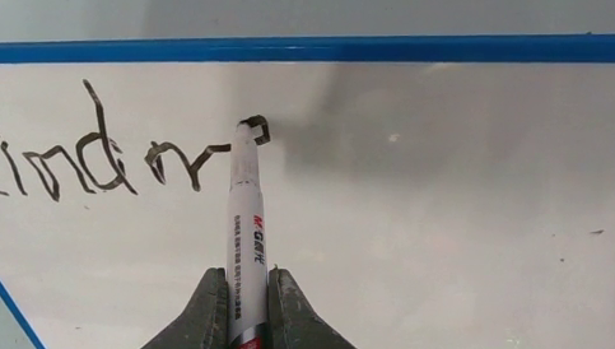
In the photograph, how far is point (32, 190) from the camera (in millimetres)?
214

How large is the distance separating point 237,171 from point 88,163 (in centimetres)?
7.3

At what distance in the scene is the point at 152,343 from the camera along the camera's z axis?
0.089 metres

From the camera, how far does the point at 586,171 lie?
0.167 m

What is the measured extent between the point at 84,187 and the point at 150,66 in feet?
0.221

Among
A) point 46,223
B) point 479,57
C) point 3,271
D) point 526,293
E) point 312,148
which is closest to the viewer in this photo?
point 479,57

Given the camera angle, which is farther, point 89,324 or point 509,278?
point 89,324

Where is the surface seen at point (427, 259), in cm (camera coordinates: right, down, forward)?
(4.2, 3.1, 20.0)

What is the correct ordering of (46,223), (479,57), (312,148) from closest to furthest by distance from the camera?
1. (479,57)
2. (312,148)
3. (46,223)

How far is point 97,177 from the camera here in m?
0.203

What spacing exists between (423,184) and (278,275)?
70mm

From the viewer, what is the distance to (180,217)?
0.209m

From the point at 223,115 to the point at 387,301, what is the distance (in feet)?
0.329

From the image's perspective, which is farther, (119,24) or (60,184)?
(119,24)

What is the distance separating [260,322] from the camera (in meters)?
0.116

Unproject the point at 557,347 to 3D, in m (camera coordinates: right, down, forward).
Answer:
(0.096, 0.067, 0.216)

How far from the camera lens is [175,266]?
22.8 cm

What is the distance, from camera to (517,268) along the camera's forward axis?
195 millimetres

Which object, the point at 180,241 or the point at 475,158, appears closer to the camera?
the point at 475,158

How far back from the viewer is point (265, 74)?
0.164 metres

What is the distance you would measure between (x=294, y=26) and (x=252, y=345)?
268mm

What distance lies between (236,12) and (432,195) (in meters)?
0.221

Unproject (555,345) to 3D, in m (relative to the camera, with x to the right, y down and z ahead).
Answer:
(0.095, 0.066, 0.216)
